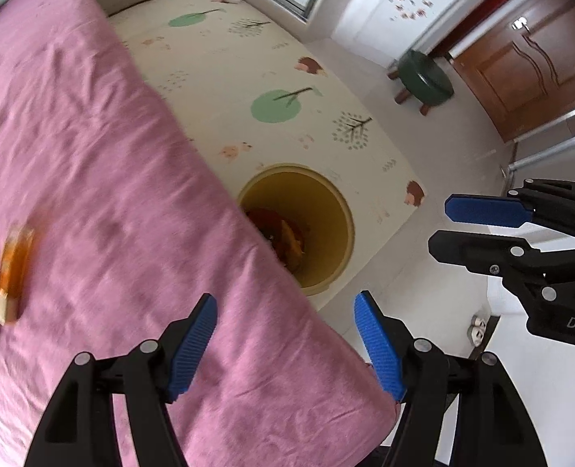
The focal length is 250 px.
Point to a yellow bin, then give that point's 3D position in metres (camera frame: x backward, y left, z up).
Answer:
[337, 222], at (-0.614, -0.124, 0.027)

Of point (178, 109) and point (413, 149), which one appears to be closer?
point (178, 109)

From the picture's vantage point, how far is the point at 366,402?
238 mm

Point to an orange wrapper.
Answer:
(15, 270)

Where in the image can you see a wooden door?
(528,64)

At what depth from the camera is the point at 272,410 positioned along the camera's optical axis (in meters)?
0.209

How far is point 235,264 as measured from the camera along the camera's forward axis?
9.54 inches

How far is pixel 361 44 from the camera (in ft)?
3.355

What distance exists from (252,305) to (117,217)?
0.165 m

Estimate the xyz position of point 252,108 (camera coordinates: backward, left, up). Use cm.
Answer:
(-84.8, 13.2, 47.0)

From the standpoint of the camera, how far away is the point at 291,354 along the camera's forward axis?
9.08 inches

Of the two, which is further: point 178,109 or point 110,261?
point 178,109

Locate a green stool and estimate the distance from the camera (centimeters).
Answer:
(425, 81), 90.0 centimeters

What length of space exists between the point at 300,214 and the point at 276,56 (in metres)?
0.785

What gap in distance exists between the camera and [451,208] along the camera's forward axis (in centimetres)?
13.3

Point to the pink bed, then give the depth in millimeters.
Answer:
[102, 206], 209 millimeters

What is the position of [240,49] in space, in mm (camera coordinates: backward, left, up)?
(-886, 213, 831)

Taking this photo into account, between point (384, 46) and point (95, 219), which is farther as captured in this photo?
point (384, 46)

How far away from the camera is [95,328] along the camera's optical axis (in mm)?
181

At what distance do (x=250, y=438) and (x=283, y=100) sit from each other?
102.1 cm

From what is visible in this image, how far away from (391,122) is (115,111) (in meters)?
1.175

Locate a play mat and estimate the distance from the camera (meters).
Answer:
(244, 64), 0.876 meters

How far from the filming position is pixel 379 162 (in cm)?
97.0
